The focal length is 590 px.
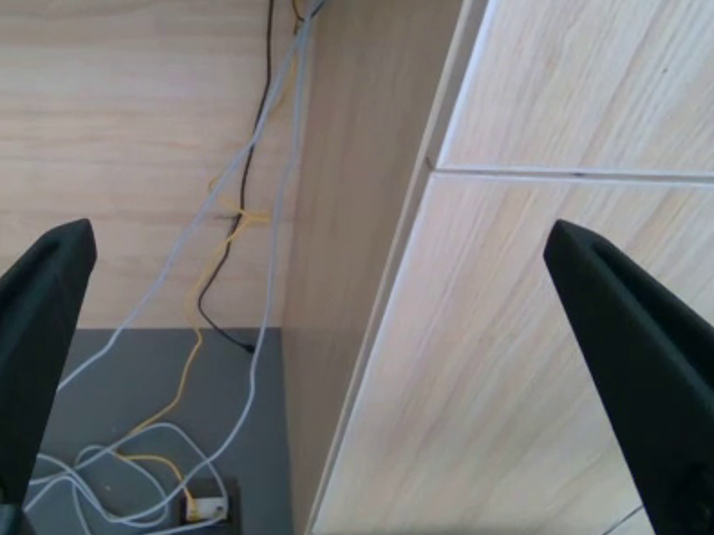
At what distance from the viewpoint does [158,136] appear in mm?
892

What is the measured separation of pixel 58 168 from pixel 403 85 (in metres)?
0.706

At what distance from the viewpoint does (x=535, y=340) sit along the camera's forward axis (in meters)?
0.510

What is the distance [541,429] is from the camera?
2.073 ft

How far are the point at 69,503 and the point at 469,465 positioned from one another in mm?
696

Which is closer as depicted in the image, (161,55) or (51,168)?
(161,55)

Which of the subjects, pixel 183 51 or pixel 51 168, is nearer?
pixel 183 51

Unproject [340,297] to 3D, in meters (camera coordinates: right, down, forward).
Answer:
(-0.018, 0.031, 0.613)

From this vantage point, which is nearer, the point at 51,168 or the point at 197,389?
the point at 51,168

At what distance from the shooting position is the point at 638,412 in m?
0.107

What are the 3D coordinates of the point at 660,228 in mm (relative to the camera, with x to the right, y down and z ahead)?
(196, -25, 426)

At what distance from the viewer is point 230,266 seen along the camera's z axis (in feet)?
3.646

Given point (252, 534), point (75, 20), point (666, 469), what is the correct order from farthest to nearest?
point (252, 534)
point (75, 20)
point (666, 469)

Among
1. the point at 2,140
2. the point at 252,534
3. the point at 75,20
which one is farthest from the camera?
the point at 252,534

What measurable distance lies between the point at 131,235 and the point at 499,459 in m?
0.698

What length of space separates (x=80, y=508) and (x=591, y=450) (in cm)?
79.6

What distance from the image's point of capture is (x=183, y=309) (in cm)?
118.2

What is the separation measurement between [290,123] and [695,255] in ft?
1.950

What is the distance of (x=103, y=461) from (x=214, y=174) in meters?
0.540

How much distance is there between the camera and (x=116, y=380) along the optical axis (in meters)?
1.119

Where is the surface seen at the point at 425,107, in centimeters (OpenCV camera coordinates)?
(3.9, -9.3, 36.4)

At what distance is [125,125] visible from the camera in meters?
0.869

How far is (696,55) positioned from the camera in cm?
33.0
